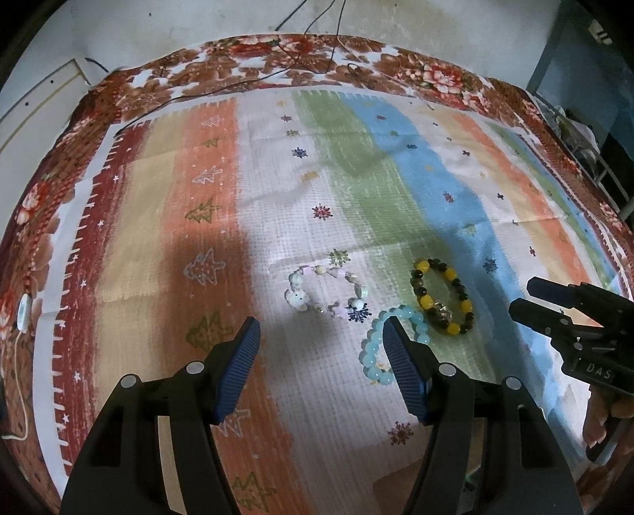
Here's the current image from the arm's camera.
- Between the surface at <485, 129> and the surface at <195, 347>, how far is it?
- 0.839 m.
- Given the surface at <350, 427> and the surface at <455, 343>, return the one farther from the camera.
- The surface at <455, 343>.
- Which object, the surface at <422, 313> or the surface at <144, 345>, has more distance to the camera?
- The surface at <422, 313>.
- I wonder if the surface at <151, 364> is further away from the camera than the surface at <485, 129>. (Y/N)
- N.
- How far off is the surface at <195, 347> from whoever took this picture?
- 0.177 m.
